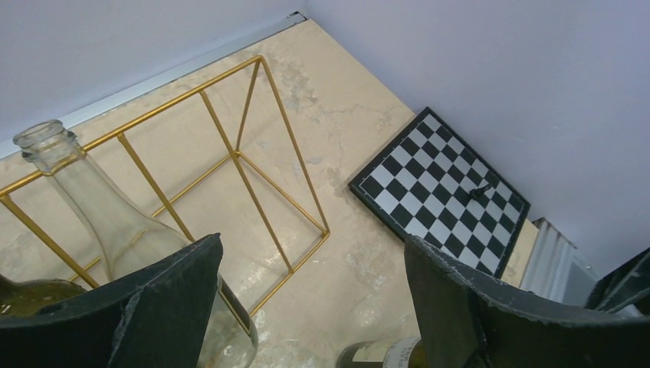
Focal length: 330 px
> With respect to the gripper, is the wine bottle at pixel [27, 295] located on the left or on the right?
Going by the photo, left.
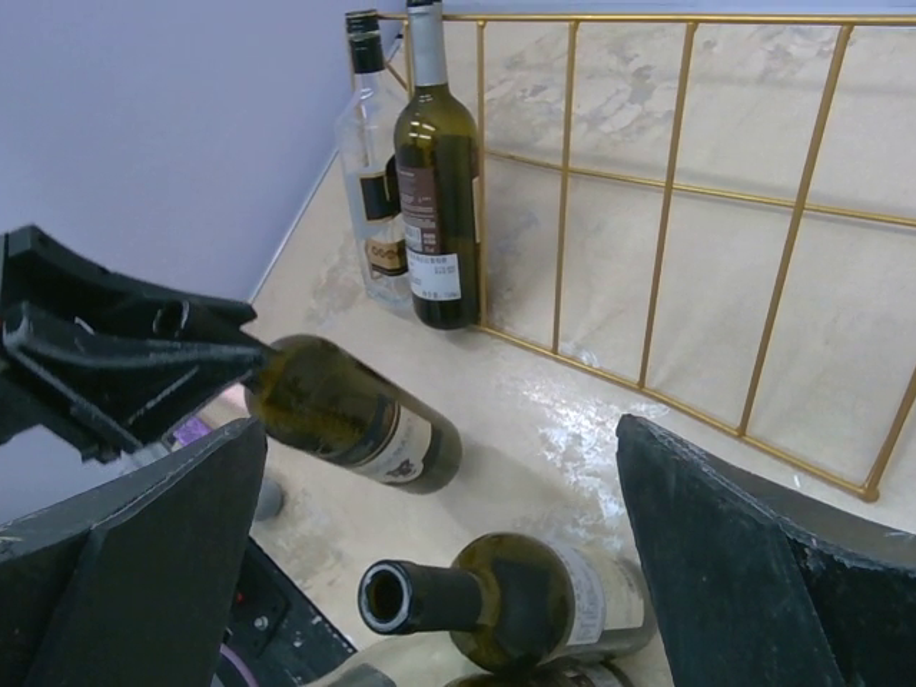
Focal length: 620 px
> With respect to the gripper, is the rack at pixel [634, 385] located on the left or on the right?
Going by the photo, right.
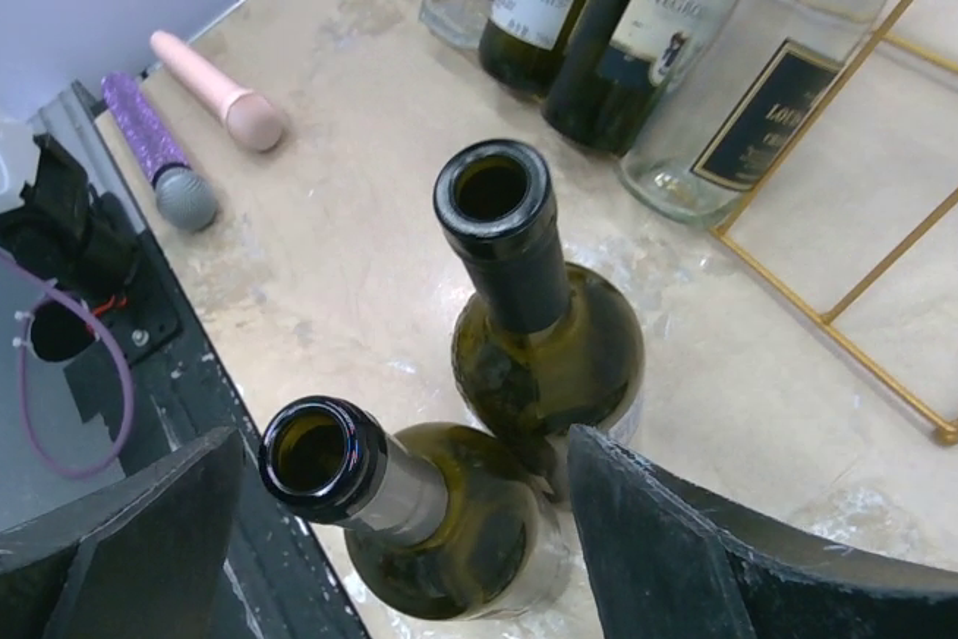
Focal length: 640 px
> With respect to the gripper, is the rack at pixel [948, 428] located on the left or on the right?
Going by the photo, right.
